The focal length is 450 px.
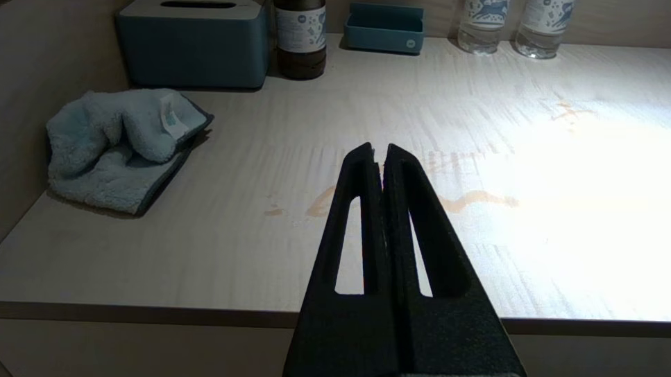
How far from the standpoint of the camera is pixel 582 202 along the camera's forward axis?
407mm

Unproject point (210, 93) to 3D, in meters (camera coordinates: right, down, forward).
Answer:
(-0.149, -0.114, 0.538)

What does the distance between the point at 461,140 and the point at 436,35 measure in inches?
11.53

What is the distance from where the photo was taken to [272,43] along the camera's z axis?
1.926 feet

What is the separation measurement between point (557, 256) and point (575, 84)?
342 millimetres

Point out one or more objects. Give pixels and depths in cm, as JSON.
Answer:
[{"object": "cloth", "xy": [118, 144], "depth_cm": 41.1}]

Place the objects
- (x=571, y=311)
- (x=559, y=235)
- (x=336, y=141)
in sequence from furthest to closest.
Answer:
(x=336, y=141) → (x=559, y=235) → (x=571, y=311)

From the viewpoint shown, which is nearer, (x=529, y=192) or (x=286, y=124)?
(x=529, y=192)

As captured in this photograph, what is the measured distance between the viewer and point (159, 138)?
41.5 cm

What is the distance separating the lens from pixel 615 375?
349 mm

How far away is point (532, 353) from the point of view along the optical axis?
1.088 feet

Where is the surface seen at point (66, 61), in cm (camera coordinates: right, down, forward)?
(-24.7, -11.7, 41.0)

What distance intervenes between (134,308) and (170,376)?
0.273 ft

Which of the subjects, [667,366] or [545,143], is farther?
[545,143]

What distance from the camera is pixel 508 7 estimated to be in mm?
652

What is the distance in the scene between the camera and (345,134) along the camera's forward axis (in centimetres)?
47.9

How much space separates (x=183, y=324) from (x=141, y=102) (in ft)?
0.67

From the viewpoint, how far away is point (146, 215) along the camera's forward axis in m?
0.38
